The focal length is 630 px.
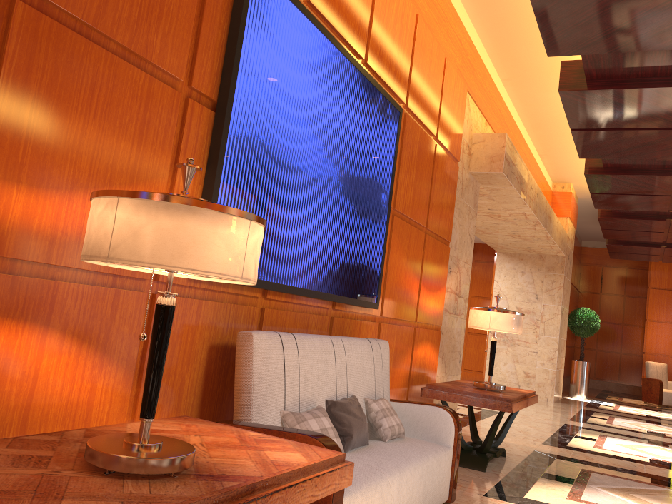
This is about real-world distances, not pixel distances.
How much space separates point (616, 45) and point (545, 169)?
22.9 ft

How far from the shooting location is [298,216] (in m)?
3.32

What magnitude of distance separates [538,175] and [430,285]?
5.82 m

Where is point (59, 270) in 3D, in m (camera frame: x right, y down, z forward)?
(-0.91, 0.06, 2.09)

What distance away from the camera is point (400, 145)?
15.4ft

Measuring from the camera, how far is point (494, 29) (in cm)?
647

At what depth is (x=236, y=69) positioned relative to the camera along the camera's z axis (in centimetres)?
272

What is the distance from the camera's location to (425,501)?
331 cm

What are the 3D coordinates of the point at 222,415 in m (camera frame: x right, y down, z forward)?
(-0.52, 0.75, 2.93)

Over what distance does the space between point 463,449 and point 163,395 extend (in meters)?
3.40

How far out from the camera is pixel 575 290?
687 inches

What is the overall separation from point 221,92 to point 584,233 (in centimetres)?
1639

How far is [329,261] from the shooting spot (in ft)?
12.1

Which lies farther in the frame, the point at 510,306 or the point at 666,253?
the point at 666,253

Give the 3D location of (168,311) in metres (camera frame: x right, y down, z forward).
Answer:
(-0.43, 0.15, 1.65)

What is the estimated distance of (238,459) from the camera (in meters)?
1.83

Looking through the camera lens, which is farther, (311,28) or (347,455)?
(311,28)

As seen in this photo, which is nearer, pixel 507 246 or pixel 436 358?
pixel 436 358

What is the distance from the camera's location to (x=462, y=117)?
6142 millimetres

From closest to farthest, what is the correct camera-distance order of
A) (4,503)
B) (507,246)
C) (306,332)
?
(4,503) < (306,332) < (507,246)

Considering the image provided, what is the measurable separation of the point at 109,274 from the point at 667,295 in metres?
15.8

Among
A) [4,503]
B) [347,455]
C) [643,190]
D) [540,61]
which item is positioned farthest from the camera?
[643,190]

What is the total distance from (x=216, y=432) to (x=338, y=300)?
1730mm
